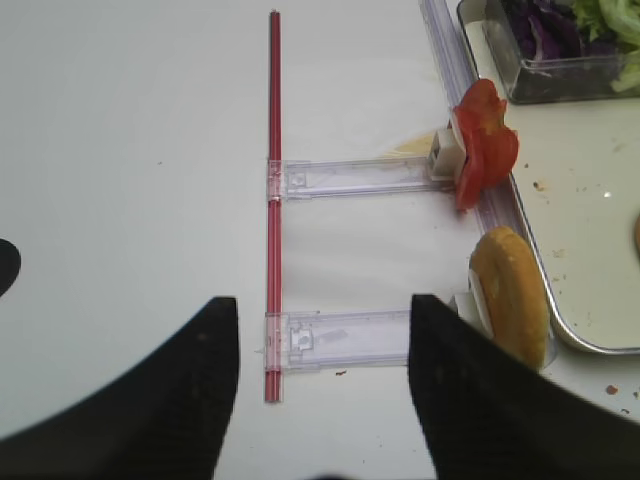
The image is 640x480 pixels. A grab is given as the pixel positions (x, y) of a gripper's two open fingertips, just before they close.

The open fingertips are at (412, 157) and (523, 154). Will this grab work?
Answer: Yes

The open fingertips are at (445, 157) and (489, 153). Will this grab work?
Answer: No

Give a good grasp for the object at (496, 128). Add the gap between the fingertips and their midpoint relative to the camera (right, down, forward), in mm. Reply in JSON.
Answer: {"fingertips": [[415, 138], [526, 160]], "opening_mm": 87, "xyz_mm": [117, -54, 387]}

